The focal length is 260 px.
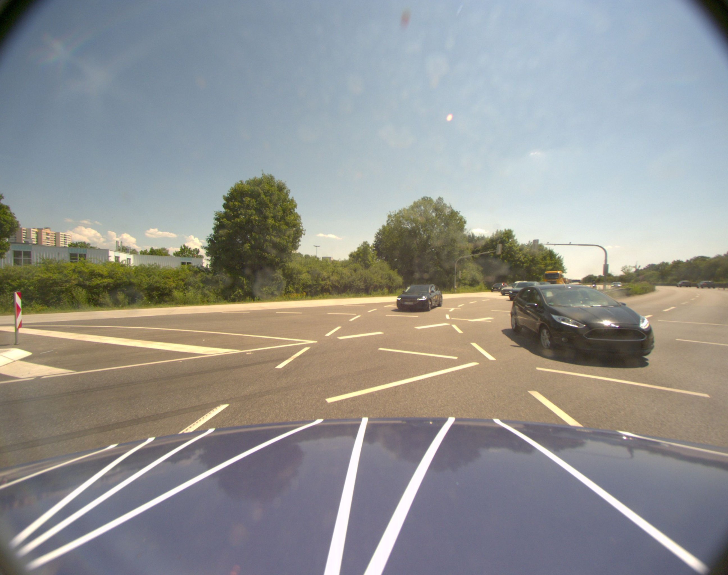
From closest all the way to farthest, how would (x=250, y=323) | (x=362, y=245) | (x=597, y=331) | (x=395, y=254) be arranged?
(x=597, y=331)
(x=250, y=323)
(x=362, y=245)
(x=395, y=254)

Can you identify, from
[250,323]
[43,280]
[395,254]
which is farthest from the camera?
[395,254]

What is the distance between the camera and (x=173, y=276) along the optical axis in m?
22.5

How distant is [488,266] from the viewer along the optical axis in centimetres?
5325

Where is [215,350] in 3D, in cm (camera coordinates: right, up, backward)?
(-401, -159, -683)

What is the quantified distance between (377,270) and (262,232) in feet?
51.5

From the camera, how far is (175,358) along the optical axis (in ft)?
20.0

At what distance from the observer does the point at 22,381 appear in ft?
15.8

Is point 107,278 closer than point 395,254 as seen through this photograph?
Yes

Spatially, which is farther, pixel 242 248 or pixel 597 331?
pixel 242 248

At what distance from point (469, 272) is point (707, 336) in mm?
39395

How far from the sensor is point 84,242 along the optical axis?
6831cm

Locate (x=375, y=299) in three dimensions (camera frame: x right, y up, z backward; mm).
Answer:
(1063, -871, -25739)

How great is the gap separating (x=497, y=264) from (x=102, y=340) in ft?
187

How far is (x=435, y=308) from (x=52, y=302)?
27916 millimetres

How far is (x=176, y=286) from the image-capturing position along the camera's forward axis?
2194 cm

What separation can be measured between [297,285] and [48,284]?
18636 millimetres

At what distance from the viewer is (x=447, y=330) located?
8.99 meters

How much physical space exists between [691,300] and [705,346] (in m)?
21.1

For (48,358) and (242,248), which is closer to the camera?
(48,358)

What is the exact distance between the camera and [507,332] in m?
8.49

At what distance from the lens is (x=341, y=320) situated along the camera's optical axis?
11.7 meters

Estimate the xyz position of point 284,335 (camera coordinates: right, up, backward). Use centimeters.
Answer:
(-266, -149, -844)
